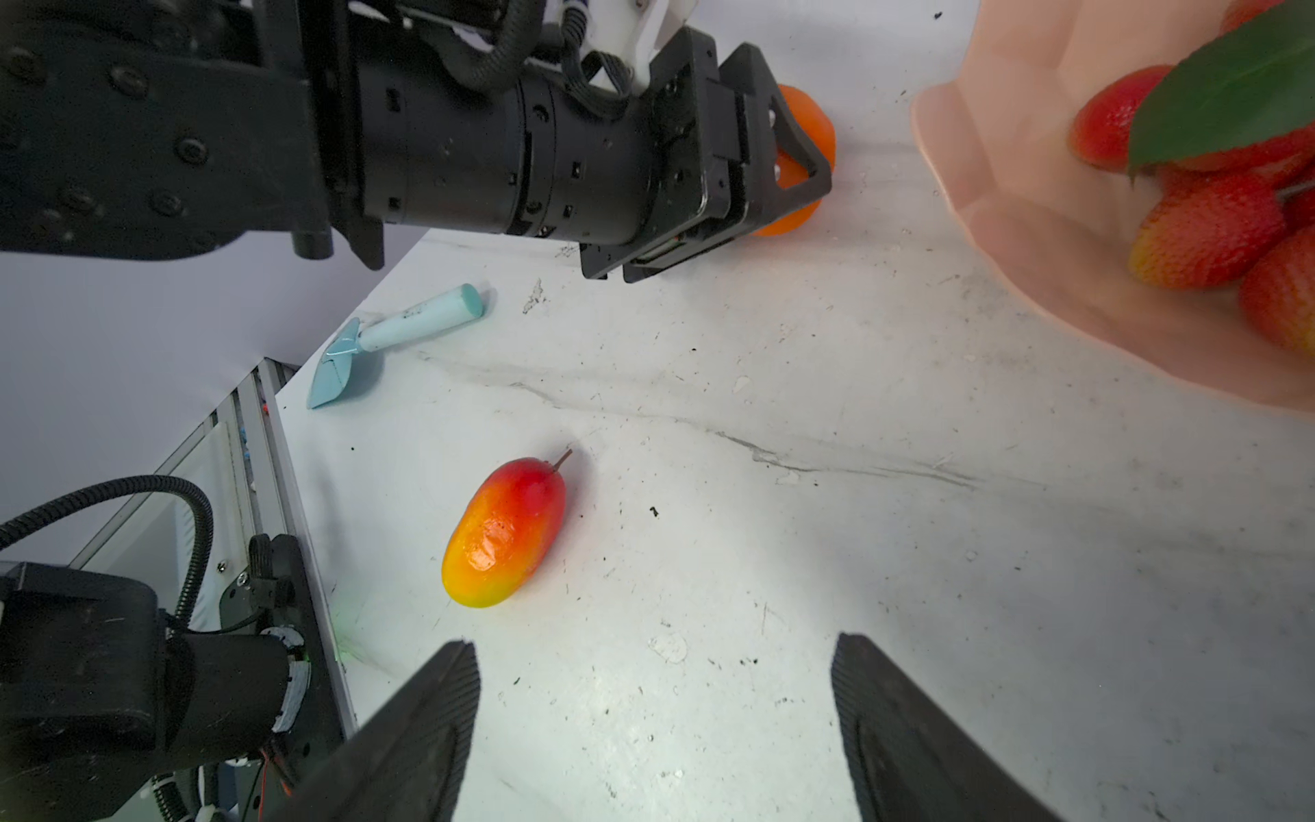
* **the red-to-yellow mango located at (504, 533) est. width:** 4.6 centimeters
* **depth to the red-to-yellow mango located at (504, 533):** 23.1 centimeters
